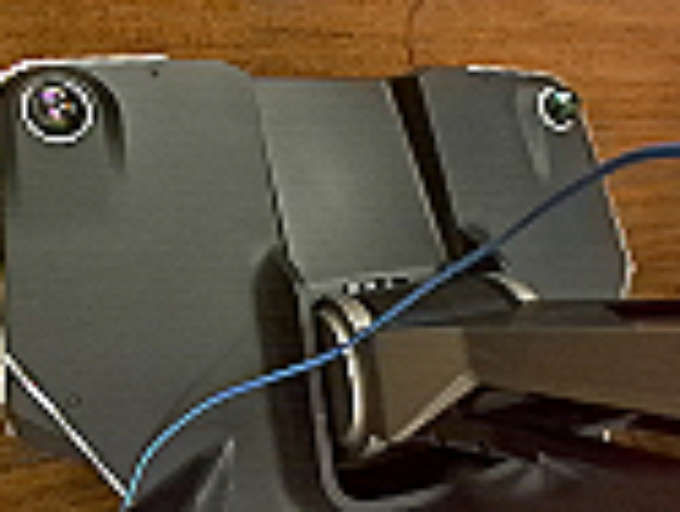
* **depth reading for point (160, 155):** 42.0 cm.
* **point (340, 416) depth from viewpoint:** 36.0 cm.
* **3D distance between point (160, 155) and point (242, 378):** 20.4 cm.
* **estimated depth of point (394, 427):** 32.7 cm.
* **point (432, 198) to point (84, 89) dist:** 35.5 cm.
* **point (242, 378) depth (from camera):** 39.2 cm.
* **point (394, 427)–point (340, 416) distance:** 4.9 cm.
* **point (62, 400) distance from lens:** 34.9 cm.
